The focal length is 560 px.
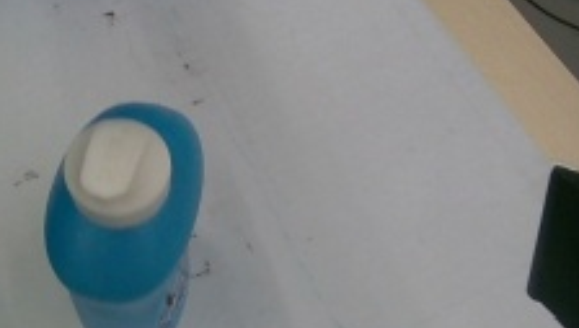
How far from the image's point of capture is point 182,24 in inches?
16.80

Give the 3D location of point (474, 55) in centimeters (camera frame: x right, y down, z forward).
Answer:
(14.8, -8.9, 48.4)

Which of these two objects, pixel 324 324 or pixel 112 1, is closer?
pixel 324 324

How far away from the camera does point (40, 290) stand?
320 mm

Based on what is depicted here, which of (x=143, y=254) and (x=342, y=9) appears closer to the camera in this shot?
(x=143, y=254)

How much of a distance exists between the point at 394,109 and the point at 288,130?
0.083 metres

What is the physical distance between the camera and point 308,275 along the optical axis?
36.0cm

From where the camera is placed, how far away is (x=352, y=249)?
1.226ft

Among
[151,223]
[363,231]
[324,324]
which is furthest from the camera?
[363,231]

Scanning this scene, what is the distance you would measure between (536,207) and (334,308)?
0.164 metres

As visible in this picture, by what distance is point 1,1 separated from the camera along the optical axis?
0.405 metres

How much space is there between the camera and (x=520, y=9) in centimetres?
149.2

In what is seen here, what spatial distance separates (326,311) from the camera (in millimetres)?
352

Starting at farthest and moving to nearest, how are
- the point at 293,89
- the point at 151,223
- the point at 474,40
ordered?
the point at 474,40 > the point at 293,89 > the point at 151,223

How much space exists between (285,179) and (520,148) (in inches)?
6.94

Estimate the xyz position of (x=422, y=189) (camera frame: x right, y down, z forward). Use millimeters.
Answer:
(89, 18, 403)

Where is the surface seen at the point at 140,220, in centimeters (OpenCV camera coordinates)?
(-4.7, 1.8, 17.3)

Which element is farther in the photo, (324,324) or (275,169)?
(275,169)

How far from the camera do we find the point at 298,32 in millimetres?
445

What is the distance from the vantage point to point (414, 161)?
16.24 inches

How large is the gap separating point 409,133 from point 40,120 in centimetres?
26.3

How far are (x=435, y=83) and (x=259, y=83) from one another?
0.443 ft
